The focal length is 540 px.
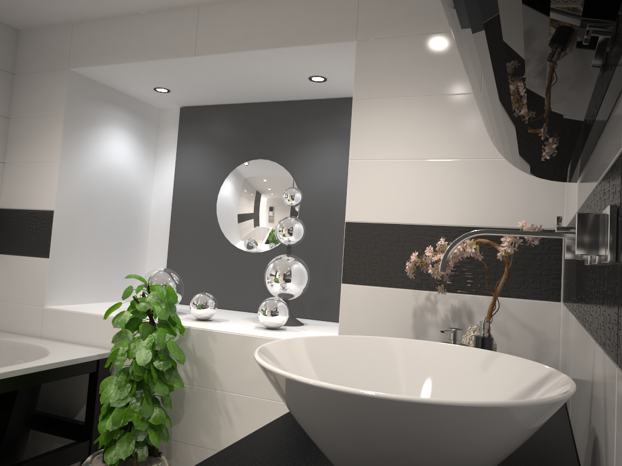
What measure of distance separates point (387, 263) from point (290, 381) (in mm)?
1570

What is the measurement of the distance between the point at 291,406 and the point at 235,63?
235 centimetres

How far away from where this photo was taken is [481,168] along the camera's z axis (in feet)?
7.29

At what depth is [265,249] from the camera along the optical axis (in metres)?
3.48

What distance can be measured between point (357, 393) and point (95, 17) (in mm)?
3040

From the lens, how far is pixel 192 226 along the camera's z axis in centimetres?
372

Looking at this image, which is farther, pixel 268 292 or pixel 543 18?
pixel 268 292

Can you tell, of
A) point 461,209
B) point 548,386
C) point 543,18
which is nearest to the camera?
point 543,18

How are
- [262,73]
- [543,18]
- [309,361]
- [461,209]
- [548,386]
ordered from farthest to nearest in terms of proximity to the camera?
[262,73] → [461,209] → [309,361] → [548,386] → [543,18]

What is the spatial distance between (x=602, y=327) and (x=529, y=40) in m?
0.48

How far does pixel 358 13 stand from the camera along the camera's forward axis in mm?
2499

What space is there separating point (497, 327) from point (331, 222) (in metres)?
1.40

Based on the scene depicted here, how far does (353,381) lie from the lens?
45.7 inches

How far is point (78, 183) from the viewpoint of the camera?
3275 millimetres

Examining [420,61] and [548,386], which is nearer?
[548,386]

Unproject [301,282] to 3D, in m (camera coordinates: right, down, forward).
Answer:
(-0.05, 0.37, 2.98)

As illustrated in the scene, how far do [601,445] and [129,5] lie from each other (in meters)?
2.95

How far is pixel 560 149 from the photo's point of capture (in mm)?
1089

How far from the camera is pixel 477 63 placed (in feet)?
2.65

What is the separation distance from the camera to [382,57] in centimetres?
243

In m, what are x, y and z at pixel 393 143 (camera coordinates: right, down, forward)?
(0.36, -0.32, 2.38)

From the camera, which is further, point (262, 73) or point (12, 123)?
point (12, 123)

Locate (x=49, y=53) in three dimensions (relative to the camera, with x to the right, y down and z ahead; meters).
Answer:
(-1.58, -0.98, 3.25)
